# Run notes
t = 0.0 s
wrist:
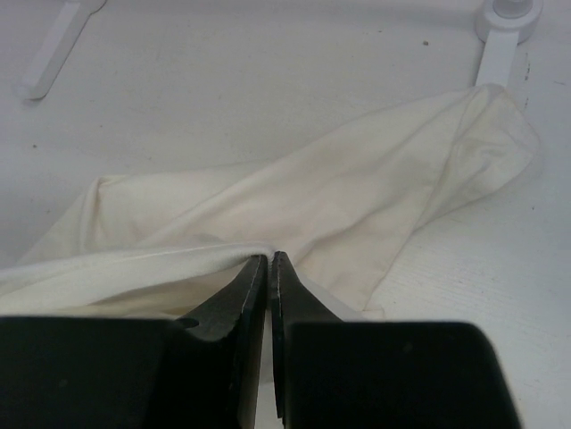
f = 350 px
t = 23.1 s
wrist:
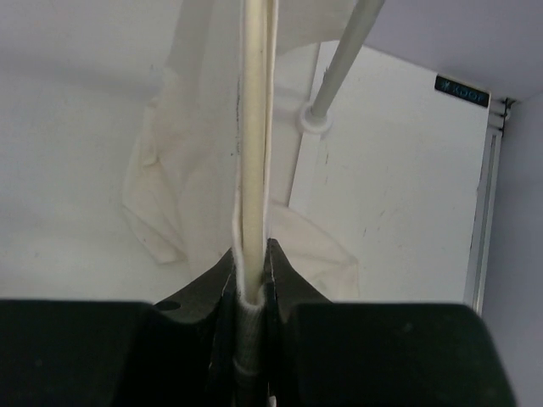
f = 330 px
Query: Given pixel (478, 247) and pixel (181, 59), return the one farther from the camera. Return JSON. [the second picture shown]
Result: {"answer": "pixel (478, 247)"}
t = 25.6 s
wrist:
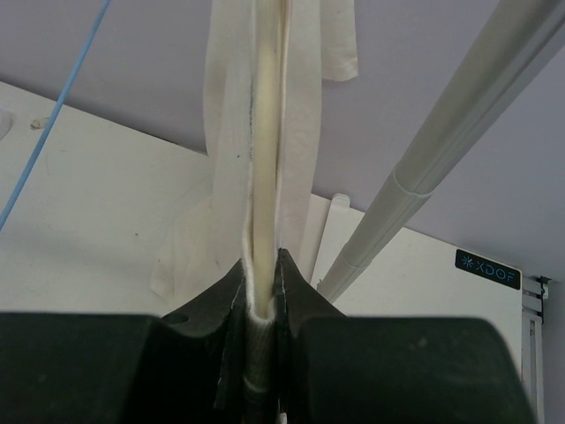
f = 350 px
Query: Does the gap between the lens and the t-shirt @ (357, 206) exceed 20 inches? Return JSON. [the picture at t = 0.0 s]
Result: {"answer": false}
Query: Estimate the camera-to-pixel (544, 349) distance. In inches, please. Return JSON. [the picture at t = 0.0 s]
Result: {"answer_in": 12.3}
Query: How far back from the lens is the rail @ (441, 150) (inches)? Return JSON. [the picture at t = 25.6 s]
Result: {"answer_in": 5.6}
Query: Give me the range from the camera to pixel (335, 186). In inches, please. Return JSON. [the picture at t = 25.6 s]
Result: {"answer_in": 22.0}
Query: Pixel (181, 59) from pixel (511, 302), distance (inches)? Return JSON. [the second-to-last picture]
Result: {"answer_in": 25.6}
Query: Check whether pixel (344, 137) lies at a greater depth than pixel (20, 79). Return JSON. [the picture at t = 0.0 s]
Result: {"answer": false}
